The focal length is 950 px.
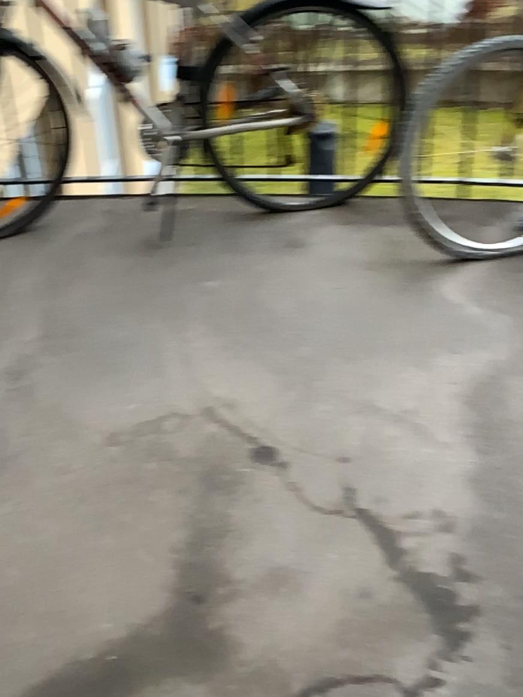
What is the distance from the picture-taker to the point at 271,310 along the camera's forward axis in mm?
2614

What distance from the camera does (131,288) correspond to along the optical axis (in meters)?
2.75

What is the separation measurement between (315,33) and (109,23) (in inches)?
24.9

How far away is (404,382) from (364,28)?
1.24 m

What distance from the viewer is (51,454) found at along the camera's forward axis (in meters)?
2.13

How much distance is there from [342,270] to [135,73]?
2.86 feet

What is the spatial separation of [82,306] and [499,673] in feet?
5.05

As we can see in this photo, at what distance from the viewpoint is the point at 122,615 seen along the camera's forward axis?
1.74 metres

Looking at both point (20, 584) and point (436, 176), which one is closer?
point (20, 584)

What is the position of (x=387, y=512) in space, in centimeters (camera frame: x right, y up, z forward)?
(25, -33, 194)

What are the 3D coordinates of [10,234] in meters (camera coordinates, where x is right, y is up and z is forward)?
(-0.82, 0.37, 3.08)

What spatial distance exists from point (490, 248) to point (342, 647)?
1523 millimetres

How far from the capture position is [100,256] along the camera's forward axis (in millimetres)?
2924

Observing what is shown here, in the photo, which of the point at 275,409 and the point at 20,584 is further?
the point at 275,409

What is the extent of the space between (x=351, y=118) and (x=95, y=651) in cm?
193

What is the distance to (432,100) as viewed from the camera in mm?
2628

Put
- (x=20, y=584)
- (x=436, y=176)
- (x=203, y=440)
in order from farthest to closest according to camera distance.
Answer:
(x=436, y=176) > (x=203, y=440) > (x=20, y=584)

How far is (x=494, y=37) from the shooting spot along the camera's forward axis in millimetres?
2635

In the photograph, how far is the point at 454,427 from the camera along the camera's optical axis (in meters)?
2.16

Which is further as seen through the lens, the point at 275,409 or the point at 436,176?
the point at 436,176

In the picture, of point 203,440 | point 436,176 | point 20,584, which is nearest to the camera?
point 20,584

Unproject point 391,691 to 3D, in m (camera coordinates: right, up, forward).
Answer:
(0.21, -0.56, 1.59)

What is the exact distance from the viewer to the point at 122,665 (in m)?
1.65
